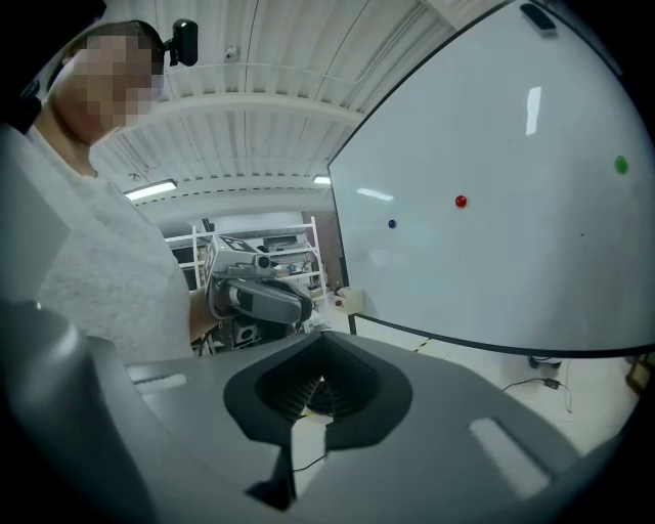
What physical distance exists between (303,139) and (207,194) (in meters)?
2.036

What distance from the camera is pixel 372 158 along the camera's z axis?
0.569 m

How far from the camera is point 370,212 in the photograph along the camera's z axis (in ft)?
2.061

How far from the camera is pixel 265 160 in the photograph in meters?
2.100

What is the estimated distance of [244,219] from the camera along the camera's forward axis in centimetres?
367.5

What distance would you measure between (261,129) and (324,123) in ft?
2.668

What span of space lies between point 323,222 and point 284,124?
2579 mm

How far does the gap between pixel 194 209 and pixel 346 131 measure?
2.898 meters

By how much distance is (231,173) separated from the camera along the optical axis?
7.125 ft

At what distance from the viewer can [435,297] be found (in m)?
0.417

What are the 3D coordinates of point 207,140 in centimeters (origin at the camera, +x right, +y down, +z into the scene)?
(-153.5, -151.8, 137.7)

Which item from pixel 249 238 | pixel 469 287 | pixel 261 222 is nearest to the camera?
pixel 469 287

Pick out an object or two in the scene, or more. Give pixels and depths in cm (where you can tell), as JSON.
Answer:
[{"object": "green magnet", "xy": [620, 163]}, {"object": "red magnet", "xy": [461, 203], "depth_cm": 31.9}]

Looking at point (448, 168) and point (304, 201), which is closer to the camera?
point (448, 168)

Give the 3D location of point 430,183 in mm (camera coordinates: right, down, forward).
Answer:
(309, -227, 386)

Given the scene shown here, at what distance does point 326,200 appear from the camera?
3396 mm

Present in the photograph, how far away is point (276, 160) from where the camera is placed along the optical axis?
2.170 meters

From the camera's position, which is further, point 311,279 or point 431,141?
point 311,279
